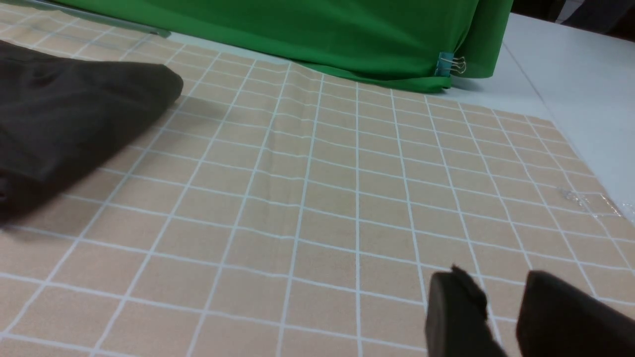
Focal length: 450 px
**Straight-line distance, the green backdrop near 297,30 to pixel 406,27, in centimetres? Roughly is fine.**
14 cm

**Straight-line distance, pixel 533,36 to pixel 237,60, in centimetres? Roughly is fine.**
76 cm

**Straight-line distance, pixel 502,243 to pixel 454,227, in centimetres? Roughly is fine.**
4 cm

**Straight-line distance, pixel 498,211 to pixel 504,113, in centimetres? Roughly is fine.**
25 cm

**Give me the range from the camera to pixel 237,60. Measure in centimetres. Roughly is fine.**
60 cm

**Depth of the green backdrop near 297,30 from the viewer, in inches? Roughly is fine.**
24 in

